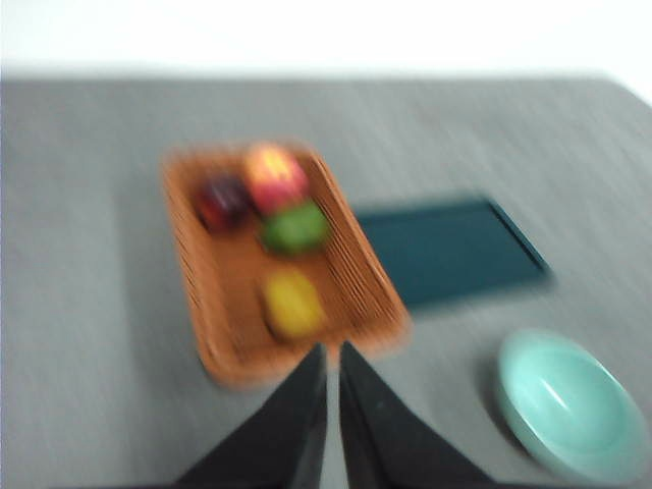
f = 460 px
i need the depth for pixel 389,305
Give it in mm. The depth is 449mm.
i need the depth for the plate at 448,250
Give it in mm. The depth is 606mm.
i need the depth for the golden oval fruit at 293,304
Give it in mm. The depth is 438mm.
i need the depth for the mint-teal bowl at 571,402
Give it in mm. The depth is 468mm.
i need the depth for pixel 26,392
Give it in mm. The depth is 393mm.
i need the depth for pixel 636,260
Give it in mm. The depth is 666mm.
